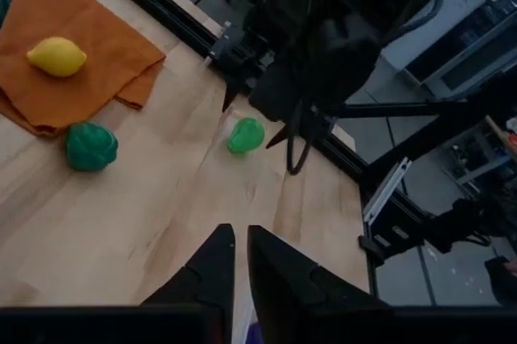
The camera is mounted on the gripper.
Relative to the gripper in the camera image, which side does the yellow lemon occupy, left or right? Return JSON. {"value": "left"}
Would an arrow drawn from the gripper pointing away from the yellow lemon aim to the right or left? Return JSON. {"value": "right"}
